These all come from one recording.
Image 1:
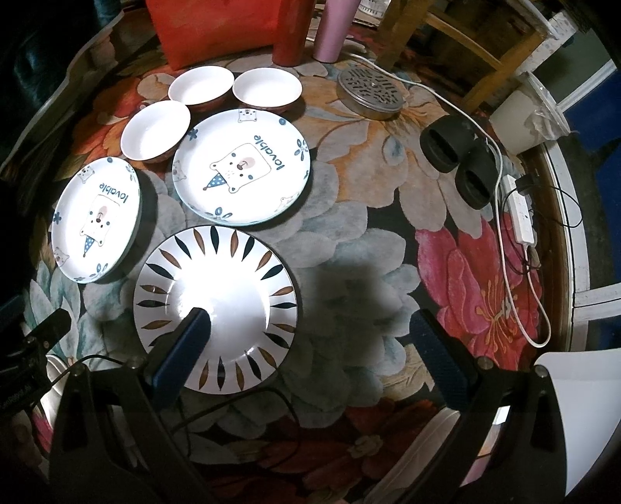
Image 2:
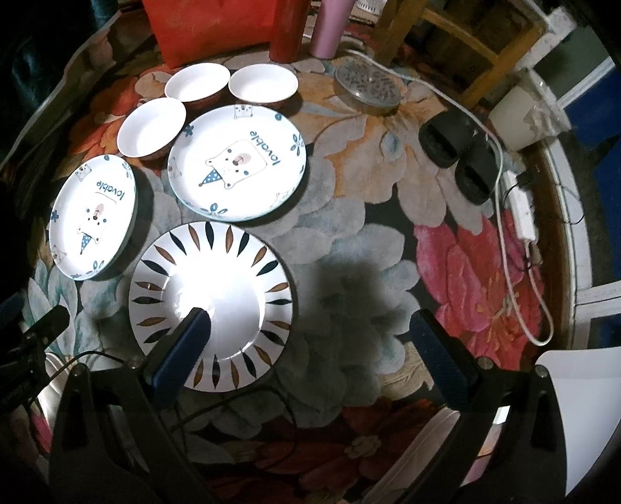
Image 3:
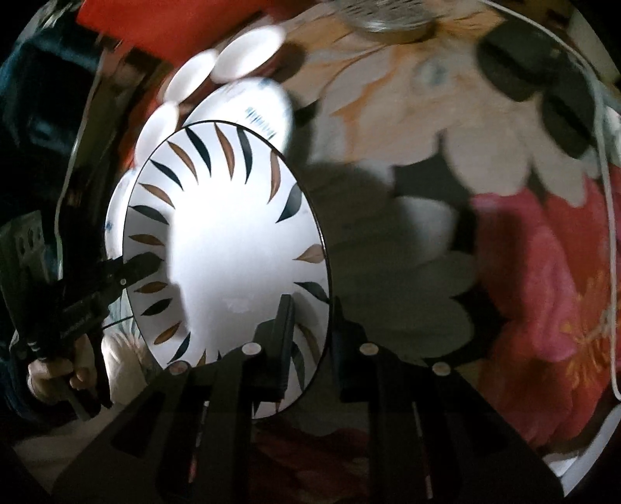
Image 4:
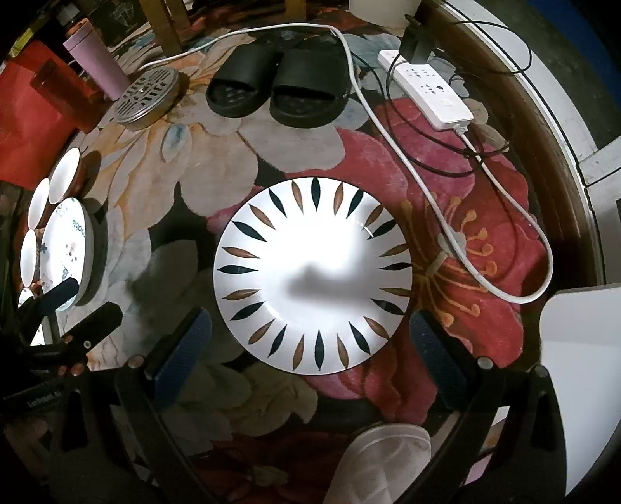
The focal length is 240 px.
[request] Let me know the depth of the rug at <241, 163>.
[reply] The depth is 28.0 centimeters.
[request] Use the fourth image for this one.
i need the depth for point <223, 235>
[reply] 23.1 centimeters or so.
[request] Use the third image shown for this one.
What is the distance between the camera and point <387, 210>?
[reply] I'd say 21.6 centimeters.
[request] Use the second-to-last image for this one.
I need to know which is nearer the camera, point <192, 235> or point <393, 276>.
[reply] Going with point <192, 235>.
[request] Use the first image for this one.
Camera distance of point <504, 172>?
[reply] Its depth is about 46.9 centimeters.
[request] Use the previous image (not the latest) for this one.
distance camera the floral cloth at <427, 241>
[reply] 20.2 centimeters or so.
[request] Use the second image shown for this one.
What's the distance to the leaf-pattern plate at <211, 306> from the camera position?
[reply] Depth: 26.8 centimeters.
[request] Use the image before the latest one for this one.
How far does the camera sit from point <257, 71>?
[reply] Somewhere near 24.0 centimeters.
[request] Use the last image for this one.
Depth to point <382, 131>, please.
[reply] Estimated at 27.5 centimeters.
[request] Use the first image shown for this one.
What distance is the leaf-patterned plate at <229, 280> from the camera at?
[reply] 28.2 centimeters or so.
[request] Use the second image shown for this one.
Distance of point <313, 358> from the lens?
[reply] Somewhere near 27.7 centimeters.
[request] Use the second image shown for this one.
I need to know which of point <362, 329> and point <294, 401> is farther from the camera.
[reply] Point <362, 329> is deeper.
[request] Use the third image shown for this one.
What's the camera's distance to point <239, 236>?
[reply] I'd estimate 14.2 centimeters.
